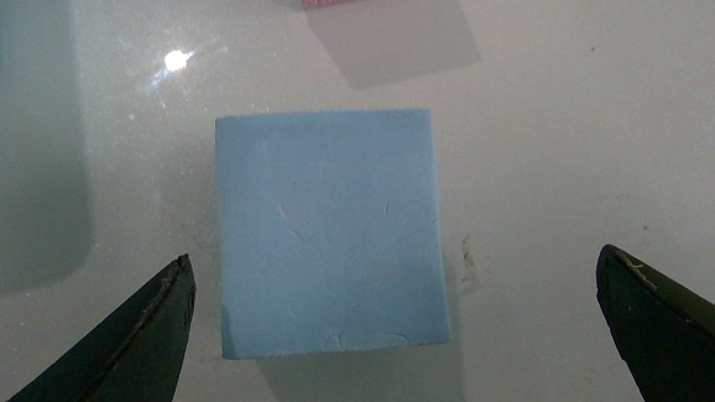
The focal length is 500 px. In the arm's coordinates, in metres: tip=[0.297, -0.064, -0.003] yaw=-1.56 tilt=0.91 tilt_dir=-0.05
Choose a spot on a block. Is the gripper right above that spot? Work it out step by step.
Block: at (330, 228)
Where the gripper would land: (365, 265)
Offset right in the picture: about -0.009 m
Offset up in the picture: about 0.009 m
Picture right, in the arm's axes = (cos(yaw), sin(yaw)) = (cos(-1.56), sin(-1.56)) = (0.011, -1.000)
Picture up, in the arm's axes = (-sin(yaw), cos(yaw)) = (1.000, 0.011)
Move = offset right * picture right + offset up * picture up = -0.009 * (0.011, -1.000) + 0.009 * (1.000, 0.011) = (0.009, 0.009) m
Goal = tip + move = (0.297, -0.064) + (0.009, 0.009) = (0.306, -0.055) m
Length of the move = sqrt(0.009^2 + 0.009^2) = 0.013 m
Lined up (within 0.02 m)? 0.013 < 0.02, so yes
